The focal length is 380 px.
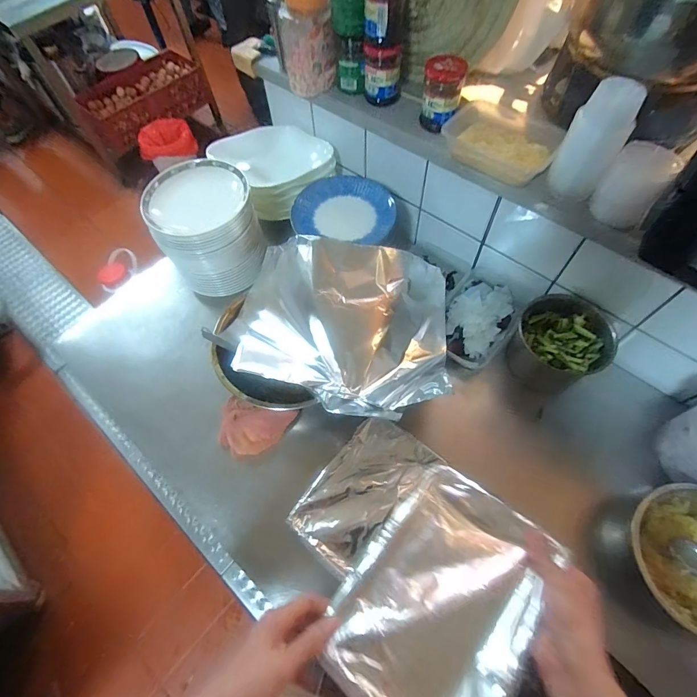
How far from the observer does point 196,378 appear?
756mm

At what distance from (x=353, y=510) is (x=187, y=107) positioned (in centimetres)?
254.8

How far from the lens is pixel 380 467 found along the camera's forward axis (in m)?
0.647

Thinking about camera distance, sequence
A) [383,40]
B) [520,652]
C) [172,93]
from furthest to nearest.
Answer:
[172,93] > [383,40] > [520,652]

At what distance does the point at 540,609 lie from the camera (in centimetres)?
37.9

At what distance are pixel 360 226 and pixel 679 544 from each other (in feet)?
2.368

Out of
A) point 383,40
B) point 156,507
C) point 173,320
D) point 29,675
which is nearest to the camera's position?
point 383,40

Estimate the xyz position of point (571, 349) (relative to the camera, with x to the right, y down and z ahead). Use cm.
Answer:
(38.5, 0.1, 65.5)

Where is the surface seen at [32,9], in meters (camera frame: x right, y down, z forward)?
(-1.474, -1.583, 1.772)

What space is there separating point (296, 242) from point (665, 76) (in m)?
0.601

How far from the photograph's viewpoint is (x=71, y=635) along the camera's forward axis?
1215 millimetres

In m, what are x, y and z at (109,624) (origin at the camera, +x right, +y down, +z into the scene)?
(-0.785, 0.909, 1.248)

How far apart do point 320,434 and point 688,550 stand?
593 millimetres

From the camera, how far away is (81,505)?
135.6cm

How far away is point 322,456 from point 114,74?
257.3 centimetres

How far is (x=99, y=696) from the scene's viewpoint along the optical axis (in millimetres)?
1141

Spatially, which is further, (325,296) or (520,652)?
(325,296)

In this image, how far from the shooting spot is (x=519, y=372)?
71.1 cm

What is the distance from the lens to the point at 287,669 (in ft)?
1.097

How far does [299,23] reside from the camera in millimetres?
652

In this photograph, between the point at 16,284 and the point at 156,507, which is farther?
the point at 16,284

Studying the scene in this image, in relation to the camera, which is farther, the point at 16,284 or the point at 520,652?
the point at 16,284

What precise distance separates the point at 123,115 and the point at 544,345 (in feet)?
7.897
